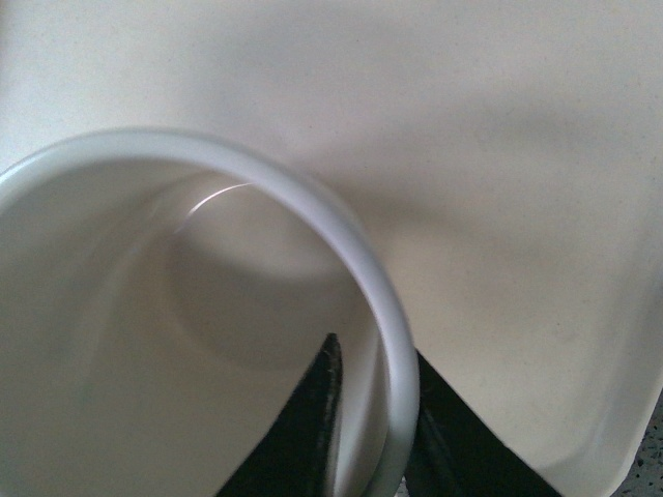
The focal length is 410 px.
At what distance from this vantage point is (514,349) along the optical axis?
152 mm

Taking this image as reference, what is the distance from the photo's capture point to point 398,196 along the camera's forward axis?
15.3cm

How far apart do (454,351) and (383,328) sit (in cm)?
9.3

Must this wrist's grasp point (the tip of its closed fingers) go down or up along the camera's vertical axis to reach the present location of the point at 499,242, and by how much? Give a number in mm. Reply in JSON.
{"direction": "up", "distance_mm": 26}

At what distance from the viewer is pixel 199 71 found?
0.522ft

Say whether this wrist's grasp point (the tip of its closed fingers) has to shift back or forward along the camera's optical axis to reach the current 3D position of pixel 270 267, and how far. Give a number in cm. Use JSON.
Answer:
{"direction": "forward", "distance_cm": 5.2}

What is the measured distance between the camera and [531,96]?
14.5cm

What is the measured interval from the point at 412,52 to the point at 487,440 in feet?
0.44

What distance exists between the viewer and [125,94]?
0.16 meters

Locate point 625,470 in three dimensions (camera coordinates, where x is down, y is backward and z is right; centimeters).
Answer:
(7.7, -14.5, 10.4)

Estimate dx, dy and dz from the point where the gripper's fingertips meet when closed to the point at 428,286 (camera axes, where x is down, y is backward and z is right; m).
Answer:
(-0.010, -0.054, 0.028)

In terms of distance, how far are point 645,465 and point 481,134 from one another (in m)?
0.13

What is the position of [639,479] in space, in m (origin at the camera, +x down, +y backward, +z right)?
(0.082, -0.148, 0.112)

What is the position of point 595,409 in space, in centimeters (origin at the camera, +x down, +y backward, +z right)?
(5.7, -14.9, 9.6)

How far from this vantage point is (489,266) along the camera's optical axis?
15.1 centimetres

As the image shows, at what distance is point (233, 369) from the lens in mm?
153

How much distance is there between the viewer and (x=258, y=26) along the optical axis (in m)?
0.15

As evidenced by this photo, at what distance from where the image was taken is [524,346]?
15.1 centimetres

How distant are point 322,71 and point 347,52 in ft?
0.04

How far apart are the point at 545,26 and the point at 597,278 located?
0.298 feet

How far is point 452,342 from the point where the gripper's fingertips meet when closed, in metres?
0.07

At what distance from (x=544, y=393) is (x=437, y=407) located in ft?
0.34

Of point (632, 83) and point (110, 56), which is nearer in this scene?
point (632, 83)
